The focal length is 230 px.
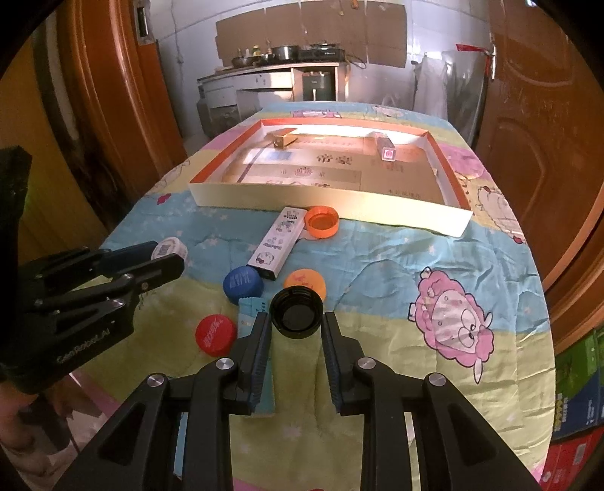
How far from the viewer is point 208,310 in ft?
0.552

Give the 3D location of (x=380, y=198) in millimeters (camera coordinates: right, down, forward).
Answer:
(72, -52, 190)

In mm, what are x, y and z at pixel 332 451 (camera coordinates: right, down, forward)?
(20, 110, 99)

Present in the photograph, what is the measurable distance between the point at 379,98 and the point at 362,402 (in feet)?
7.292

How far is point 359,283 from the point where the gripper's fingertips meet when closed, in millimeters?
65

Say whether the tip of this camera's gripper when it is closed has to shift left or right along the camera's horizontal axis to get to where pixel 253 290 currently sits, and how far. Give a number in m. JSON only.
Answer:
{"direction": "left", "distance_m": 0.033}

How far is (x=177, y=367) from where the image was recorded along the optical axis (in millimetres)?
139

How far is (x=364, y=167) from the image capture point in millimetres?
272

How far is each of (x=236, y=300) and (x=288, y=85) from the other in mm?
1825

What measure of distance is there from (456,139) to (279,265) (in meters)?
0.498

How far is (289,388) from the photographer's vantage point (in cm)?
12.7

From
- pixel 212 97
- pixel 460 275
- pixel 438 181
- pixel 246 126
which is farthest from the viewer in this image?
pixel 212 97

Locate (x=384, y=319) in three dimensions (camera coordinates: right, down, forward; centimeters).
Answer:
(6.0, 4.2, 15.0)

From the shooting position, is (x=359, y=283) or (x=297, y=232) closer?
(x=359, y=283)

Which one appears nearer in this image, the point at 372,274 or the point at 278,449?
the point at 278,449

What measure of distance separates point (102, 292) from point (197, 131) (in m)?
2.988

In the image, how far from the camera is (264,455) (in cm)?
9.9

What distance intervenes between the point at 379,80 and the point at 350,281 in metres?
2.120

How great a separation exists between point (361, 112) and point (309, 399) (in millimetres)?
575

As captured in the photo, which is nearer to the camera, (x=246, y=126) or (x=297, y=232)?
(x=297, y=232)

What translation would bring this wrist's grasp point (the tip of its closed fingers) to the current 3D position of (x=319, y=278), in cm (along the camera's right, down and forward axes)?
(1.4, -2.2, 3.6)

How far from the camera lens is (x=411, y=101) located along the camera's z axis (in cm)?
149.1

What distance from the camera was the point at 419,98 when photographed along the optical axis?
3.453 ft

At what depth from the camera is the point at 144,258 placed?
0.157 m

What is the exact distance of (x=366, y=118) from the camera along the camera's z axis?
0.423 meters

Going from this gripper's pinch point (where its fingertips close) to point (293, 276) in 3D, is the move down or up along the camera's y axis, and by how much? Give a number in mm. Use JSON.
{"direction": "up", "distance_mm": 24}

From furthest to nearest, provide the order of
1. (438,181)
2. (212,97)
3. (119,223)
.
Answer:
(212,97), (119,223), (438,181)
